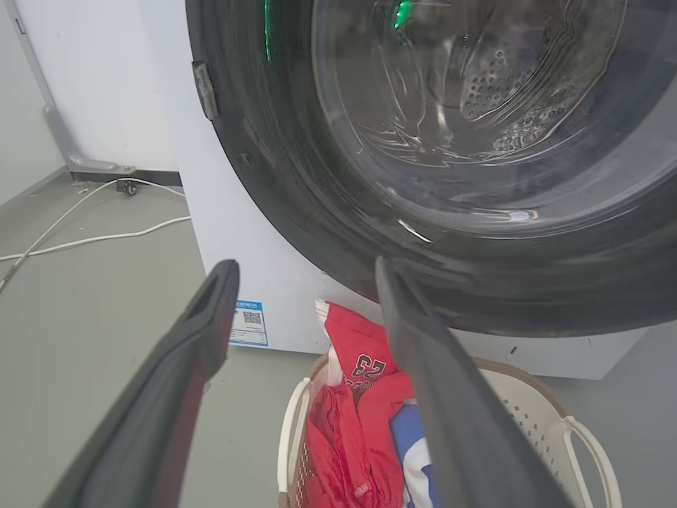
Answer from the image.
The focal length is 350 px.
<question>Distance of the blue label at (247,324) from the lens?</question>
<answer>21.1 inches.</answer>
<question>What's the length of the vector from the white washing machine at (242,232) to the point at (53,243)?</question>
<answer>29.5 inches.</answer>
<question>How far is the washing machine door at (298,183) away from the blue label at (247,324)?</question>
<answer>11.2 inches.</answer>
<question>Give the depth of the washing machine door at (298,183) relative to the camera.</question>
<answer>13.4 inches.</answer>
